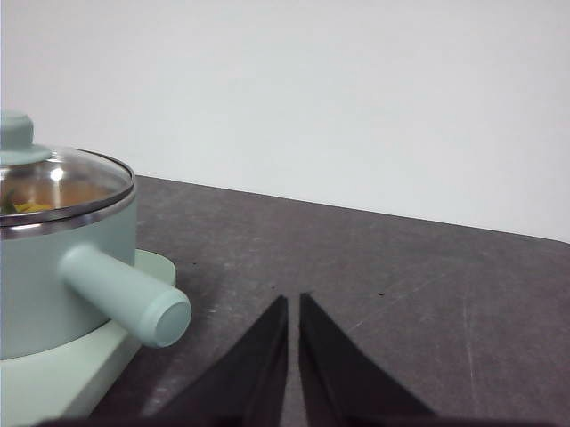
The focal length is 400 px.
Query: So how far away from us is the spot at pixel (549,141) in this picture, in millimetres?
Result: Depth: 659 mm.
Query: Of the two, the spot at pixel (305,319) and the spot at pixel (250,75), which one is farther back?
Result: That's the spot at pixel (250,75).
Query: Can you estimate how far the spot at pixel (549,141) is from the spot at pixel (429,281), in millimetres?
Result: I get 346 mm.
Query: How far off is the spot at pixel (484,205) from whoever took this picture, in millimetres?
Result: Depth: 713 mm.
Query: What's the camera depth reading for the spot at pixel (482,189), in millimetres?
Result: Somewhere near 703 mm.
